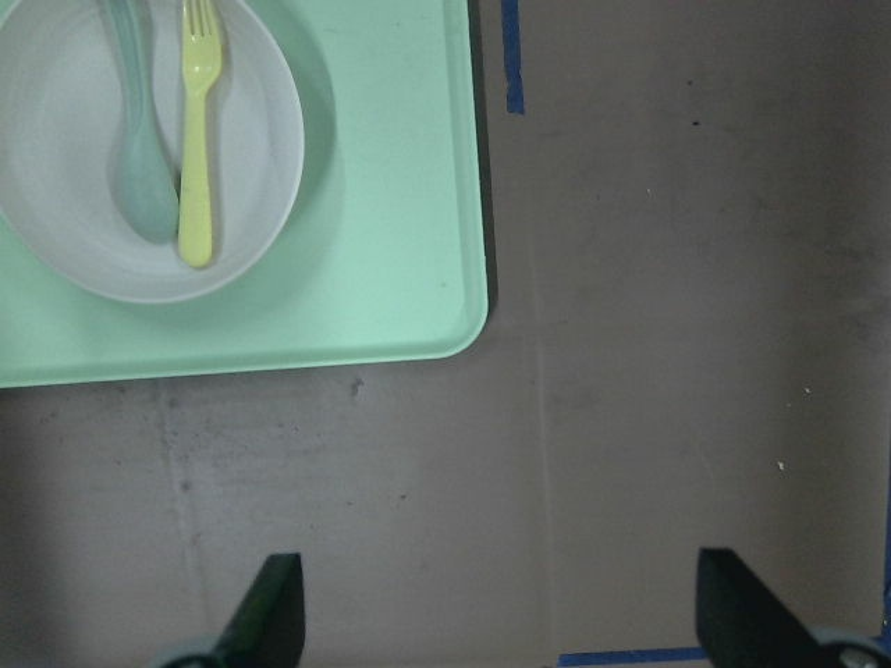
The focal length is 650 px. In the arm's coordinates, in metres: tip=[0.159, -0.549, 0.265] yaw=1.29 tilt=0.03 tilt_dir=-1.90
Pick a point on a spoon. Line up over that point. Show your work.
Spoon: at (144, 191)
Going straight down, the gripper lands at: (480, 383)
Offset right in the picture ≈ -0.208 m
Offset up in the picture ≈ 0.126 m
Picture right, in the arm's axes = (cos(yaw), sin(yaw)) = (cos(1.29), sin(1.29)) = (0.277, 0.961)
Picture up, in the arm's axes = (-sin(yaw), cos(yaw)) = (-0.961, 0.277)
Move = offset right × picture right + offset up × picture up = -0.208 × (0.277, 0.961) + 0.126 × (-0.961, 0.277) = (-0.179, -0.165) m
Target = tip + move = (0.159, -0.549) + (-0.179, -0.165) = (-0.020, -0.714) m
Length of the move = √((-0.179)² + (-0.165)²) = 0.243 m
Lined up before the move (within 0.02 m)? 0.243 ≥ 0.02, so no
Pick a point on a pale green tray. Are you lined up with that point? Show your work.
Pale green tray: at (372, 274)
Going straight down, the gripper lands at: (480, 383)
Offset right in the picture ≈ -0.067 m
Offset up in the picture ≈ 0.071 m
Picture right, in the arm's axes = (cos(yaw), sin(yaw)) = (cos(1.29), sin(1.29)) = (0.277, 0.961)
Picture up, in the arm's axes = (-sin(yaw), cos(yaw)) = (-0.961, 0.277)
Move = offset right × picture right + offset up × picture up = -0.067 × (0.277, 0.961) + 0.071 × (-0.961, 0.277) = (-0.087, -0.045) m
Target = tip + move = (0.159, -0.549) + (-0.087, -0.045) = (0.072, -0.594) m
Length of the move = √((-0.087)² + (-0.045)²) = 0.098 m
Lined up (within 0.02 m)? 0.098 ≥ 0.02, so no
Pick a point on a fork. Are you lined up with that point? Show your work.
Fork: at (202, 45)
Going straight down, the gripper lands at: (480, 383)
Offset right in the picture ≈ -0.161 m
Offset up in the picture ≈ 0.209 m
Picture right, in the arm's axes = (cos(yaw), sin(yaw)) = (cos(1.29), sin(1.29)) = (0.277, 0.961)
Picture up, in the arm's axes = (-sin(yaw), cos(yaw)) = (-0.961, 0.277)
Move = offset right × picture right + offset up × picture up = -0.161 × (0.277, 0.961) + 0.209 × (-0.961, 0.277) = (-0.245, -0.097) m
Target = tip + move = (0.159, -0.549) + (-0.245, -0.097) = (-0.086, -0.646) m
Length of the move = √((-0.245)² + (-0.097)²) = 0.264 m
Lined up (within 0.02 m)? 0.264 ≥ 0.02, so no
